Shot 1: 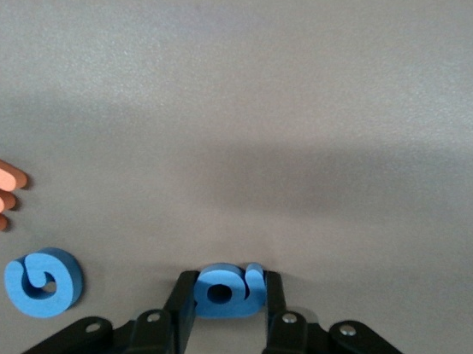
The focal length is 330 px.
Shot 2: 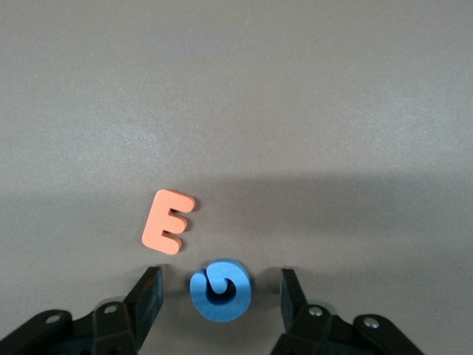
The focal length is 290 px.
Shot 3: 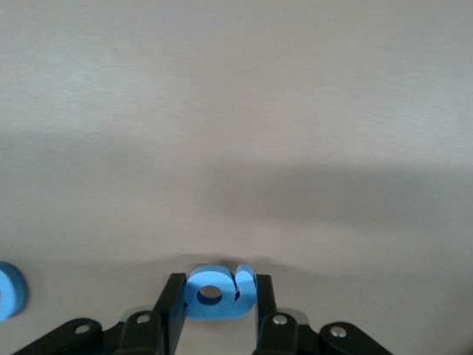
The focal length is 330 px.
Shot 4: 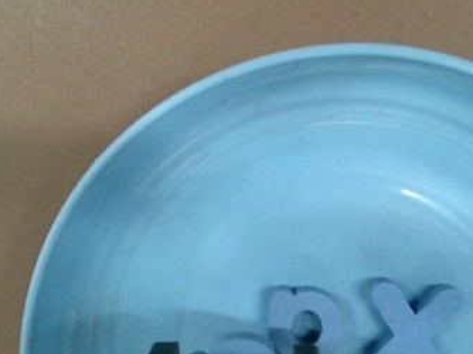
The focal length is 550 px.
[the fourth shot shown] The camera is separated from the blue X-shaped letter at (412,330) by 0.17 meters.
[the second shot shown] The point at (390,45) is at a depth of 0.15 meters.
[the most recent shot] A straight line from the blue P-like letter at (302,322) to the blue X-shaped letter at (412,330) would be 0.03 meters long.
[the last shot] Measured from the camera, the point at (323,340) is 0.17 meters away.
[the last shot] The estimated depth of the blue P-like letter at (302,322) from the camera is 0.18 meters.
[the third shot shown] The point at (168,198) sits 0.17 meters from the camera.
